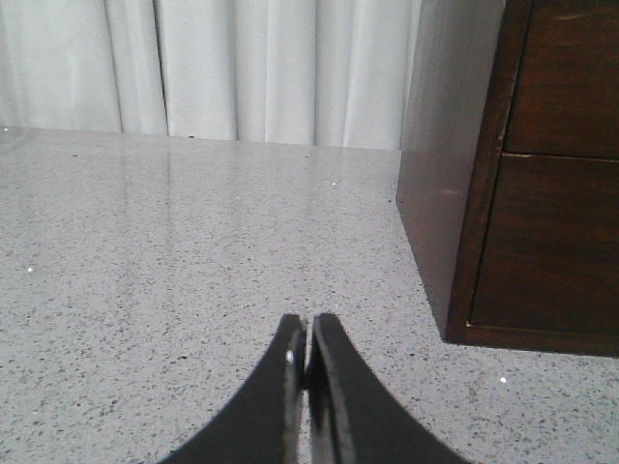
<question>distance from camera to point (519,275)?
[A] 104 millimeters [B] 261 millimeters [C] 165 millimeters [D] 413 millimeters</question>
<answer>B</answer>
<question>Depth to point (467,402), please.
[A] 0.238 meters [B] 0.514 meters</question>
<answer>A</answer>
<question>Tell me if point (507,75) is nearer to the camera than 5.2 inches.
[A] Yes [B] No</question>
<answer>B</answer>
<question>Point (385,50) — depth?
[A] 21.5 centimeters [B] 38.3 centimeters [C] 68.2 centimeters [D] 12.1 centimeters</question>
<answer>C</answer>
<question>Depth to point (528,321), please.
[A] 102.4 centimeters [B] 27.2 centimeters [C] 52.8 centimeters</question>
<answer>B</answer>
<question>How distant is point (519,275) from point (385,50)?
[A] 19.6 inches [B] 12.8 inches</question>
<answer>A</answer>
